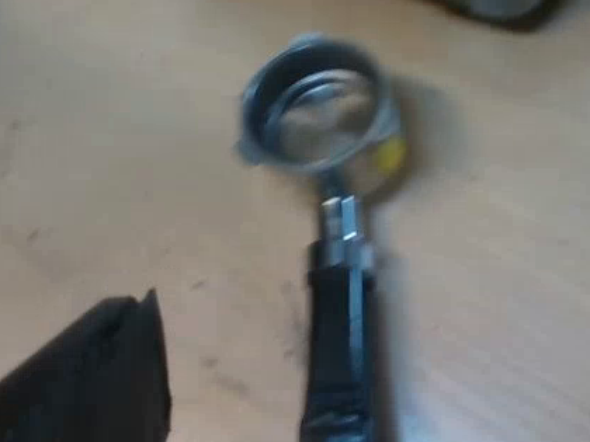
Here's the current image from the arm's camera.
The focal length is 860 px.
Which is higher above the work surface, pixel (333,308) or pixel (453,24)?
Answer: Pixel (333,308) is higher.
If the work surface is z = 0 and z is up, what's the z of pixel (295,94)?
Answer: Its height is 0.7 inches.
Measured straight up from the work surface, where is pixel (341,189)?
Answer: It's 0.9 inches up.
